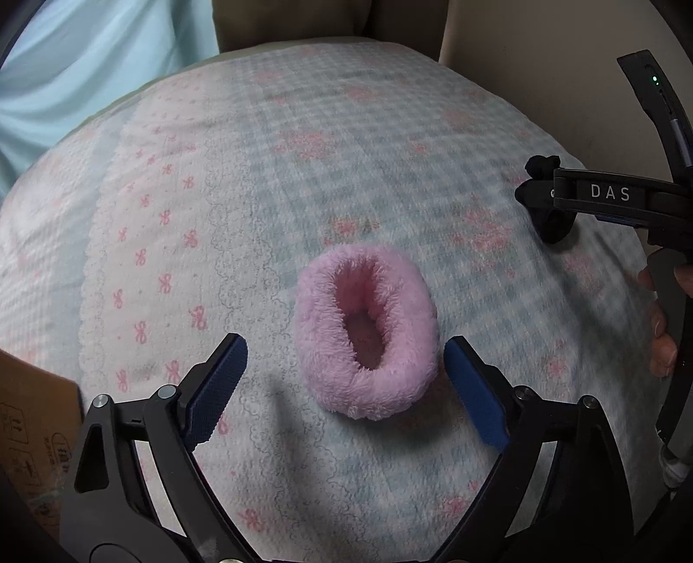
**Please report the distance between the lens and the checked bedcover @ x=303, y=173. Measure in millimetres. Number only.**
195

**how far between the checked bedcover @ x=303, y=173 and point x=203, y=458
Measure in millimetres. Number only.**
204

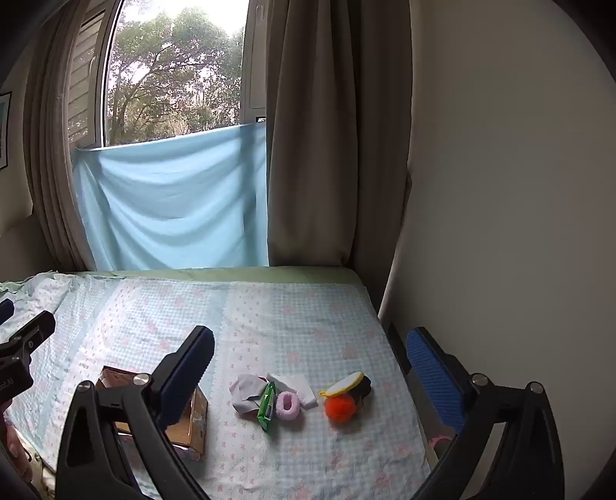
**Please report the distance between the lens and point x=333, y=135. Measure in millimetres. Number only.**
747

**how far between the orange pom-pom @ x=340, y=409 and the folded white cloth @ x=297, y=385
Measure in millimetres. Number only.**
153

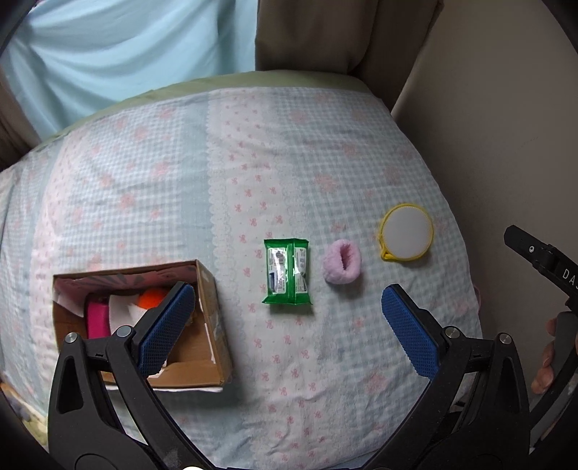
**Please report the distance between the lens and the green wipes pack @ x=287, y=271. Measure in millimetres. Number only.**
349

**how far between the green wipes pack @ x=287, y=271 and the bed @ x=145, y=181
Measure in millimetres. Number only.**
364

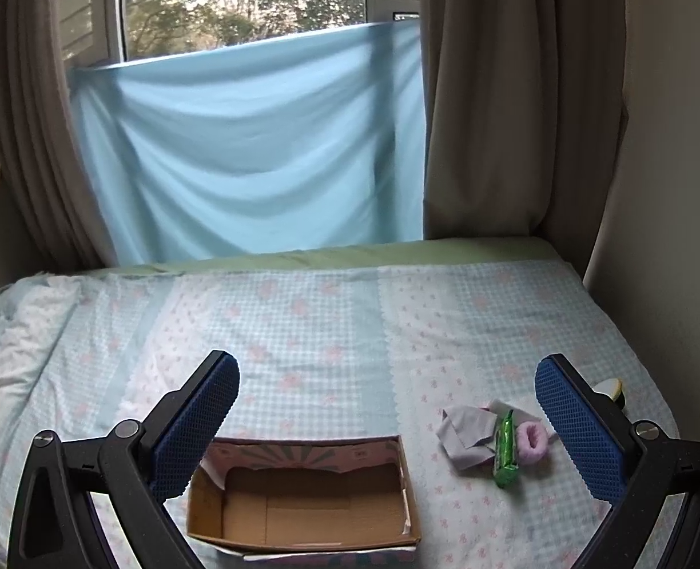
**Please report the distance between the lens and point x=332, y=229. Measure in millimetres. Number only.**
1253

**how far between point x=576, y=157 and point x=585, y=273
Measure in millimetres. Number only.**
417

